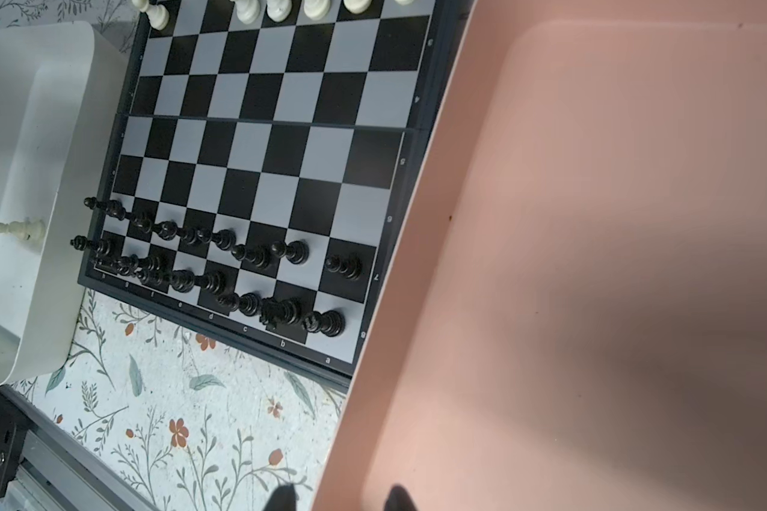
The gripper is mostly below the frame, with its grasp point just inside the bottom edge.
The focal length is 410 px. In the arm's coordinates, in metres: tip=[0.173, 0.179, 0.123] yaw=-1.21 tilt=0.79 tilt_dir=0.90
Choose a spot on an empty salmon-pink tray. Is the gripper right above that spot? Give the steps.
Empty salmon-pink tray: pixel (659, 240)
Where the gripper would land: (445, 431)
Offset right in the image ≈ 0.090 m
Offset up in the image ≈ 0.075 m
Image right, in the arm's axes = (cos(yaw), sin(yaw)) = (cos(-1.21), sin(-1.21)) = (0.353, -0.936)
Image up, in the arm's axes = (-sin(yaw), cos(yaw)) = (0.936, 0.353)
Move = offset right × image right + offset up × image up = 0.090 × (0.353, -0.936) + 0.075 × (0.936, 0.353) = (0.102, -0.058) m
Target = tip + move = (0.173, 0.179) + (0.102, -0.058) = (0.275, 0.121) m
Distance to move = √(0.102² + (-0.058)²) = 0.117 m
Lined up (within 0.02 m)? 0.117 ≥ 0.02, so no
